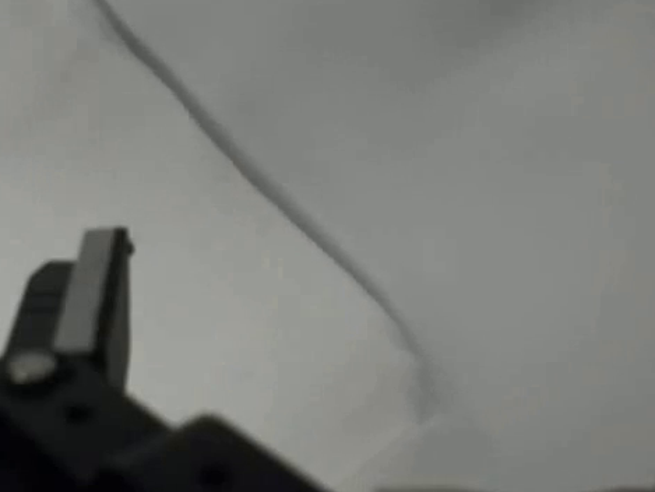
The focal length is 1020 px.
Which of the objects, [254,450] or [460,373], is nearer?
[254,450]

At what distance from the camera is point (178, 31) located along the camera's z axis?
0.863ft

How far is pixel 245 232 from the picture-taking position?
0.896 ft

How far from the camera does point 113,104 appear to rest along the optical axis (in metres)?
0.27

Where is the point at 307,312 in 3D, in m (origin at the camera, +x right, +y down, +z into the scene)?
(-0.006, 0.017, 0.275)

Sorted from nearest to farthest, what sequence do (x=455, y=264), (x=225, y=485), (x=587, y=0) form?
(x=225, y=485) < (x=587, y=0) < (x=455, y=264)

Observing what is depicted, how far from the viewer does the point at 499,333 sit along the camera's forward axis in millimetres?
265

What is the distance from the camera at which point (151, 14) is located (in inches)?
10.37

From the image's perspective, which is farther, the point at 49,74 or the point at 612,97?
the point at 49,74

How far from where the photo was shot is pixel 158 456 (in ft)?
0.31

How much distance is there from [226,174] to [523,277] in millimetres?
79

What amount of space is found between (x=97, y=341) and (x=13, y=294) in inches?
7.29

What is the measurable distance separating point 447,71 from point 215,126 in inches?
2.45

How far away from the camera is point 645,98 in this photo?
24.1 centimetres

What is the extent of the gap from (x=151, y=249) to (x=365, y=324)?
62 millimetres

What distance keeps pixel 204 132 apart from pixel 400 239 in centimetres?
5.8

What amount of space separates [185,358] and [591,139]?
123 mm

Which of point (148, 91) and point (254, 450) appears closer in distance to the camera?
point (254, 450)

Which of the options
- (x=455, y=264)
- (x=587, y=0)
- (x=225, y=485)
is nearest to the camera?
(x=225, y=485)

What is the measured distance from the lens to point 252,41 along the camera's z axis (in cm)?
25.9

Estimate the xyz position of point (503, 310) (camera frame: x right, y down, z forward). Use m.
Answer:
(0.043, 0.016, 0.263)

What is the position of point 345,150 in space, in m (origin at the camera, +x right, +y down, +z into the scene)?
(0.004, -0.024, 0.261)

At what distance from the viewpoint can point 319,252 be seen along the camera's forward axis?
0.27 meters
